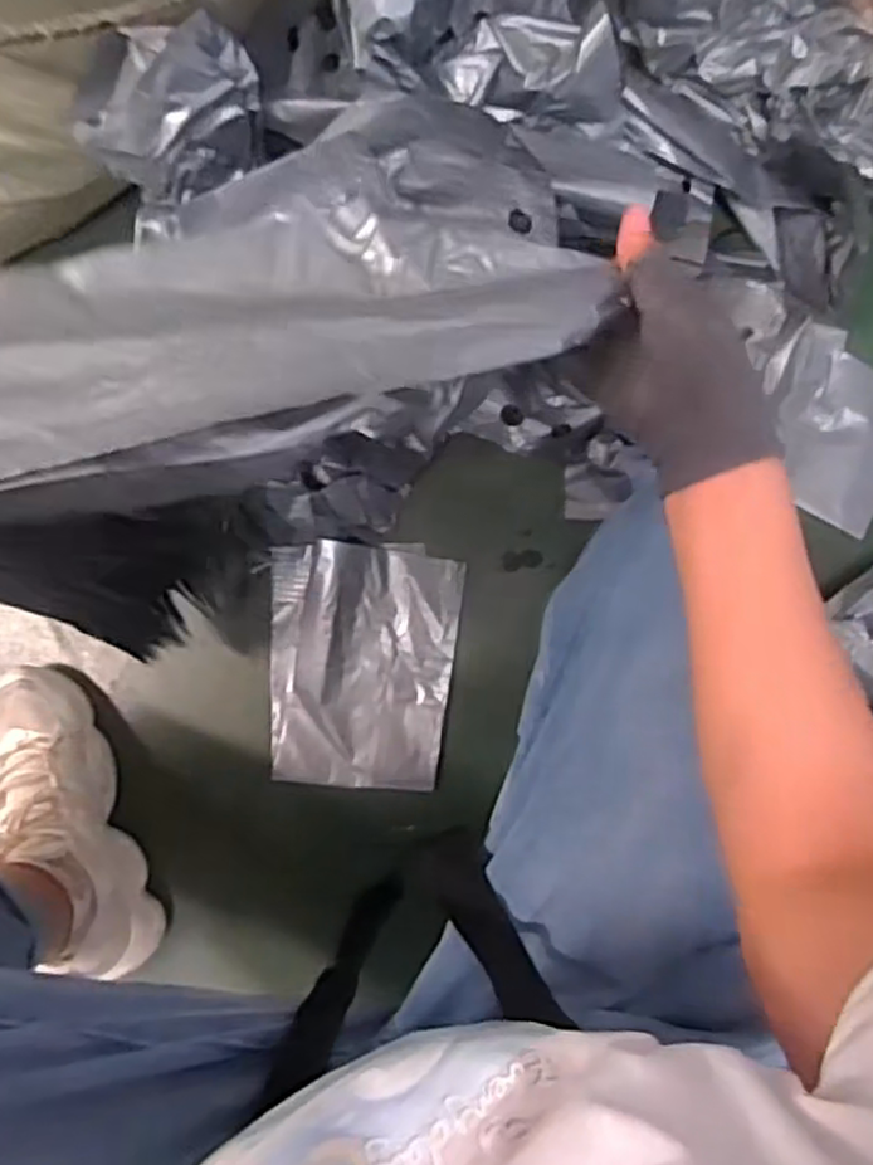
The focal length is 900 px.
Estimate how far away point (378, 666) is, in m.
0.796
